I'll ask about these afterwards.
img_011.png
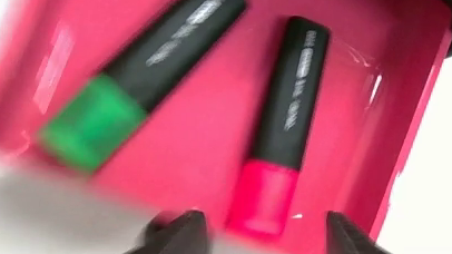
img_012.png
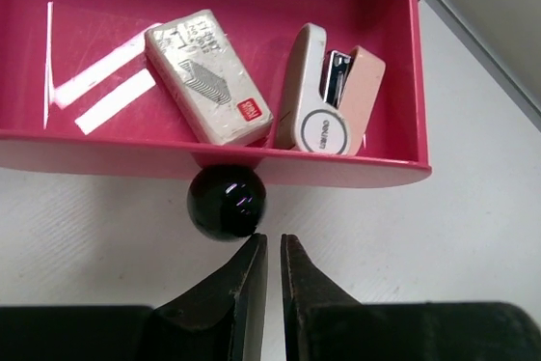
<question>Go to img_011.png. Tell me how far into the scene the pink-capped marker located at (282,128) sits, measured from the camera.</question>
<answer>20.6 cm, roughly.</answer>
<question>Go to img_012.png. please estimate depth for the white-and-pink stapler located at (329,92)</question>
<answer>Around 15.9 cm.</answer>
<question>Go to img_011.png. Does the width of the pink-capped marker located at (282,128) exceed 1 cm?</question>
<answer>Yes.</answer>
